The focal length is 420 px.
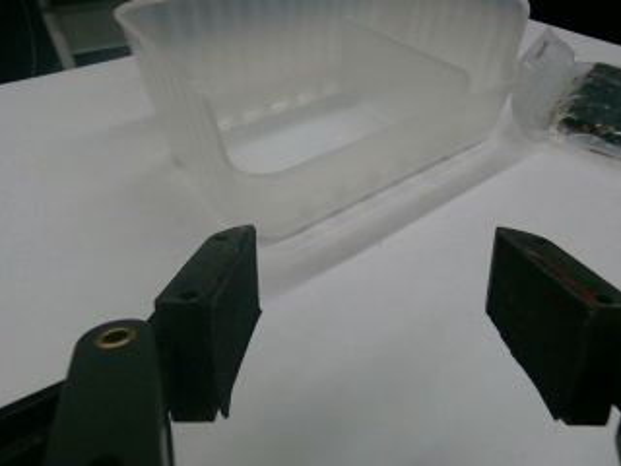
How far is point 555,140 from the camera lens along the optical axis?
12.61 inches

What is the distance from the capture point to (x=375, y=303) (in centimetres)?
21.0

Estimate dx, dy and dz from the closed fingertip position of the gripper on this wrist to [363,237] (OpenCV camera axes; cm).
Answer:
(1.5, -0.5, 13.0)

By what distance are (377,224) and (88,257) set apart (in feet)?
0.531

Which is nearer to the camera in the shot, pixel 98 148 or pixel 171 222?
pixel 171 222

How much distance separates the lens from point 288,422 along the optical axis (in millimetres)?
169

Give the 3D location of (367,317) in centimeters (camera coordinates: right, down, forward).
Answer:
(2.8, 4.1, 20.4)

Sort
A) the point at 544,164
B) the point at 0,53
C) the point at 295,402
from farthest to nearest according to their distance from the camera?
the point at 0,53 → the point at 544,164 → the point at 295,402

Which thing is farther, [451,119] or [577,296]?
[451,119]

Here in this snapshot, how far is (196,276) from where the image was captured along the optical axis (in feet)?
0.260

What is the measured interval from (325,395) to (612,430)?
0.118 m

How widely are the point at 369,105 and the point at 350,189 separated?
127mm

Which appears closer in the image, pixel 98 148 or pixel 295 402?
pixel 295 402

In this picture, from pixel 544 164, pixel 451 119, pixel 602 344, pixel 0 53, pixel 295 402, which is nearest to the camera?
pixel 602 344

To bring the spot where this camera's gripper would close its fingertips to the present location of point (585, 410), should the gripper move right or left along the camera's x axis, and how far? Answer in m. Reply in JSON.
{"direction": "right", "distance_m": 0.033}

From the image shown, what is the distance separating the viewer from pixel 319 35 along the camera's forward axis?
0.325 m

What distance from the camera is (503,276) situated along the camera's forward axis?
0.093m

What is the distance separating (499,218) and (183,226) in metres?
0.192

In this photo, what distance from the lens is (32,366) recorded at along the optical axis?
7.42 inches

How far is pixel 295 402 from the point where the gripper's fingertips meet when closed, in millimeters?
91

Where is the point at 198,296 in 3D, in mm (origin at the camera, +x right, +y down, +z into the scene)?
(-19, 11, 72)

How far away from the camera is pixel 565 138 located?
316 mm

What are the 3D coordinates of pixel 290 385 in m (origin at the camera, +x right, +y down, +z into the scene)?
(-0.008, 0.065, 0.180)

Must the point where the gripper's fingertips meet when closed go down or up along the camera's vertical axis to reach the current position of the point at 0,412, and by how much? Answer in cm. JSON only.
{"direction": "down", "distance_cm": 1.8}

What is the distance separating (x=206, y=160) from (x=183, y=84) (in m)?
0.043

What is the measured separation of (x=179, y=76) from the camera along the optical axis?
19.0 cm
